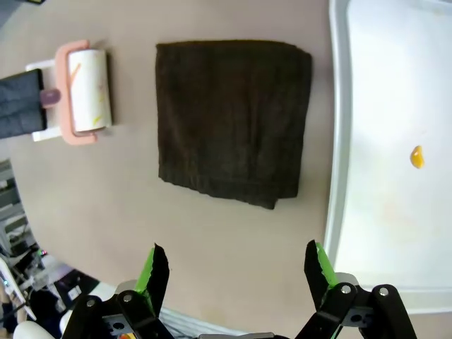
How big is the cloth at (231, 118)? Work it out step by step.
Actual size ≈ 16.9 cm
Edges: (228, 198), (235, 39)
Size in the image = √((235 - 228)² + (198 - 39)²) = 159 px
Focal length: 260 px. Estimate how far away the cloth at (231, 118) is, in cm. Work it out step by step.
Depth = focal length × actual size / size in the image = 260 × 16.9 / 159 = 27.6 cm
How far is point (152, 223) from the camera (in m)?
0.360
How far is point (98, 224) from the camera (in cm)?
41.9
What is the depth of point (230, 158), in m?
0.269
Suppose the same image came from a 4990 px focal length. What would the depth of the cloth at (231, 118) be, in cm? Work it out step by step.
Depth = focal length × actual size / size in the image = 4990 × 16.9 / 159 = 530.4 cm
